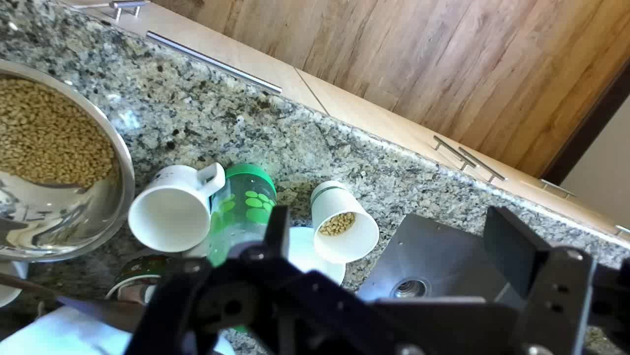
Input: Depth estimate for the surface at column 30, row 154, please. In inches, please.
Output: 17.7
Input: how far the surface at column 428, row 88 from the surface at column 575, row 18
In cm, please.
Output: 66.6
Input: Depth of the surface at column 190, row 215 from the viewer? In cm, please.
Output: 49.6
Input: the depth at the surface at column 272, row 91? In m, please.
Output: 0.500
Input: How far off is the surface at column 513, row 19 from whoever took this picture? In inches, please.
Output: 56.5
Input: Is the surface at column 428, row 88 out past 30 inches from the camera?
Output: Yes
